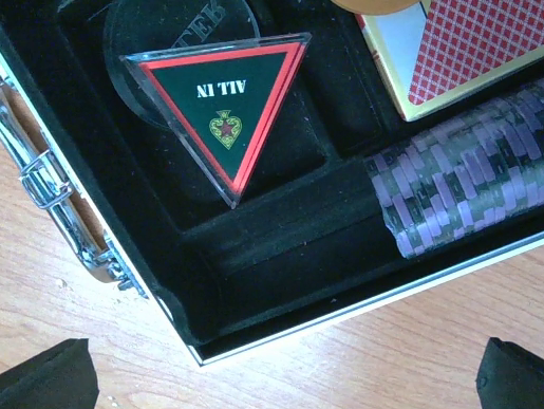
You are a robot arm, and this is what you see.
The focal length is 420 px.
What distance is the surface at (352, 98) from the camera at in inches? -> Around 6.0 inches.
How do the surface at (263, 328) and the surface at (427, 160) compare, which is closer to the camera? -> The surface at (427, 160).
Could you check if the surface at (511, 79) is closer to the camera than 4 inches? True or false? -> False.
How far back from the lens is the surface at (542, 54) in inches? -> Around 5.1 inches.
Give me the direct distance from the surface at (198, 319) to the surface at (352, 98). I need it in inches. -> Around 4.2 inches.
